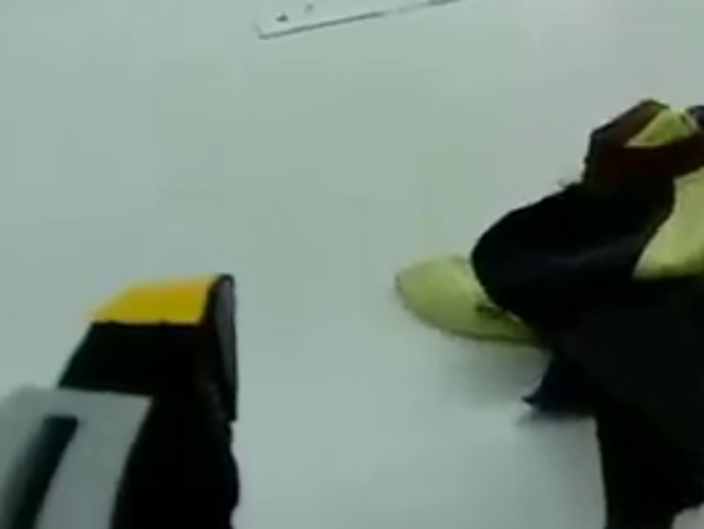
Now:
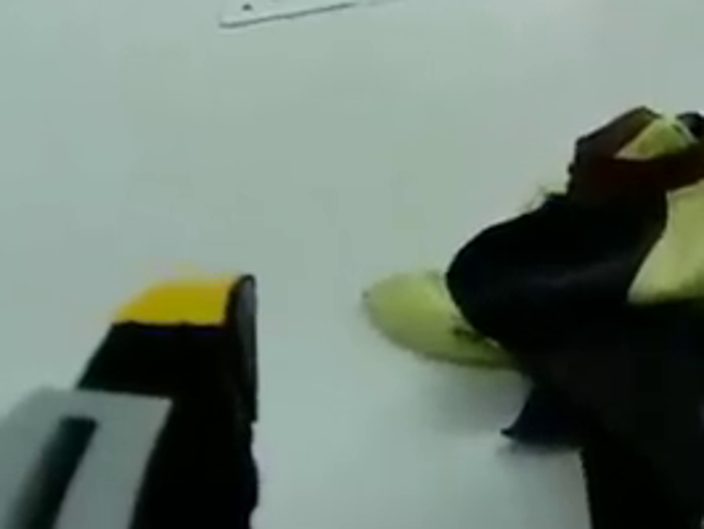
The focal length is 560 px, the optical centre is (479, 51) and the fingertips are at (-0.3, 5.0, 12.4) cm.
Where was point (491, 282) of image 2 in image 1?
[511, 262]
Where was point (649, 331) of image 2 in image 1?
[657, 308]
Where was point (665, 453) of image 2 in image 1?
[674, 422]
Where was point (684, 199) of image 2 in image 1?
[690, 184]
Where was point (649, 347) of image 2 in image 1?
[656, 323]
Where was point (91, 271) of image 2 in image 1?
[102, 275]
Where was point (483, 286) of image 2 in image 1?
[504, 266]
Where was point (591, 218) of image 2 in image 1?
[605, 205]
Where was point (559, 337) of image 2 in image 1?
[575, 314]
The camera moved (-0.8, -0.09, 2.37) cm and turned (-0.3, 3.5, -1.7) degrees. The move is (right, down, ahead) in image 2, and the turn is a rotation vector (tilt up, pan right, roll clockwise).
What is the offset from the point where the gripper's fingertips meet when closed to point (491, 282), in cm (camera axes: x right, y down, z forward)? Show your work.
Same point in image 1: (511, 262)
Lens distortion: too large to triangulate
Depth ≈ 21.4 cm
Right of the camera ≈ 0.5 cm
Down from the camera ≈ 9.4 cm
Offset = (right, down, depth) − fingertips = (0.5, 9.4, 21.4) − (-0.3, 5.0, 12.4) = (0.8, 4.4, 9.0) cm
Between the fingers? no
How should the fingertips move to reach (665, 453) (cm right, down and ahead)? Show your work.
Same point in image 1: (674, 422)
Lens distortion: too large to triangulate
Depth ≈ 15.1 cm
Right of the camera ≈ 6.5 cm
Down from the camera ≈ 14.2 cm
Offset = (right, down, depth) − fingertips = (6.5, 14.2, 15.1) − (-0.3, 5.0, 12.4) = (6.8, 9.2, 2.7) cm
Between the fingers? no
